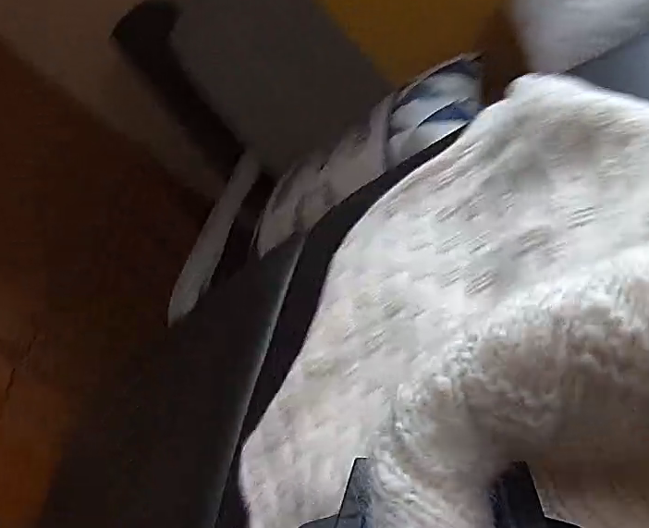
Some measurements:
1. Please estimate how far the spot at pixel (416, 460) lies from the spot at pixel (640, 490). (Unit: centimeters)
5.3 centimeters.
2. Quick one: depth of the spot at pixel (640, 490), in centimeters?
10.6 centimeters.
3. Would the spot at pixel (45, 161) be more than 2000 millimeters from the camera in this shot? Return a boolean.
False
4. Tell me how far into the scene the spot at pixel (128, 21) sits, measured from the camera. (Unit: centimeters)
131.0 centimeters.
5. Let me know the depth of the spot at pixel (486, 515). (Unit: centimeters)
9.6 centimeters.
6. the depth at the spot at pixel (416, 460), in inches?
4.1 inches.
